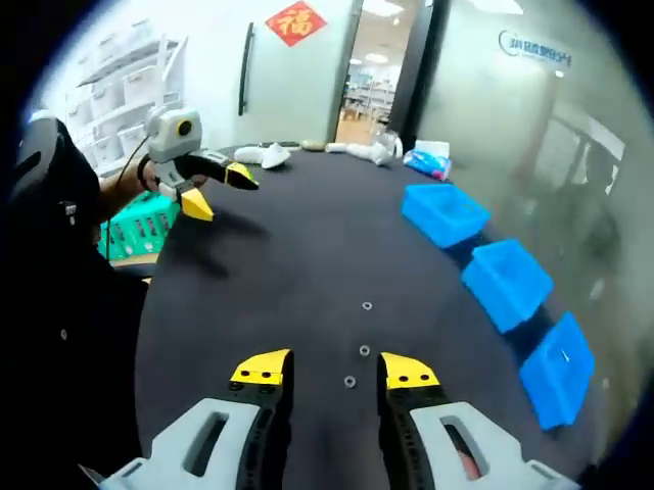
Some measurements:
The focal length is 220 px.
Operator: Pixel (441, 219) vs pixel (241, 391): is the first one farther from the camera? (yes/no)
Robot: yes
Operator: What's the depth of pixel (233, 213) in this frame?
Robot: 302 millimetres
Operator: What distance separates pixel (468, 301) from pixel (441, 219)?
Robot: 129 millimetres
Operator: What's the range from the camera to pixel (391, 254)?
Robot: 291 millimetres
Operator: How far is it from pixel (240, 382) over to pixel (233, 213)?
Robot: 283 millimetres
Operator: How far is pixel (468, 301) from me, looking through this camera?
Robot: 247 millimetres
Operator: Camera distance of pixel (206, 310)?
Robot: 185 millimetres
